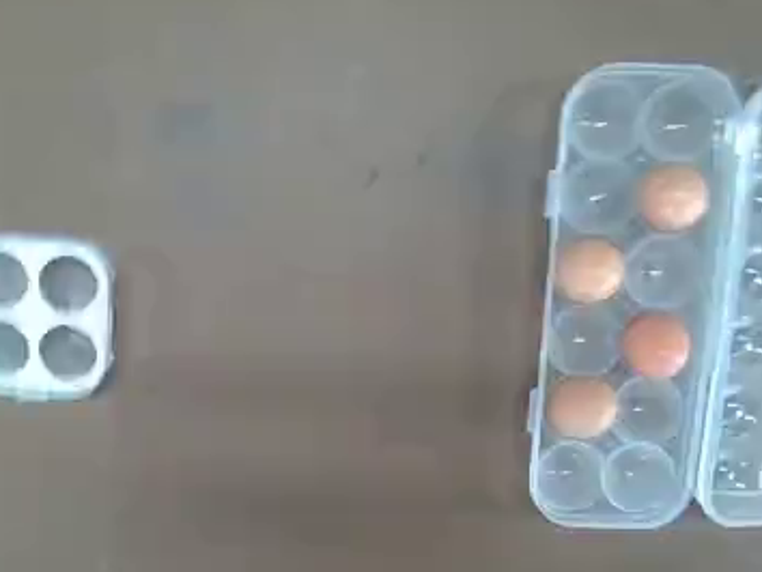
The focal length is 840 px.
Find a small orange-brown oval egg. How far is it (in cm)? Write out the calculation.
Position in the image: (584, 405)
Edge pixels: (547, 408), (616, 408)
Apparent size = 616 − 547 = 69 px
Actual size ≈ 4.4 cm
Distance = focal length × actual size / apparent size = 840 × 4.4 / 69 = 53.6 cm
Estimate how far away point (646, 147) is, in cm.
53.6
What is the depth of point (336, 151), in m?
0.562
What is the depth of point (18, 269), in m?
0.566
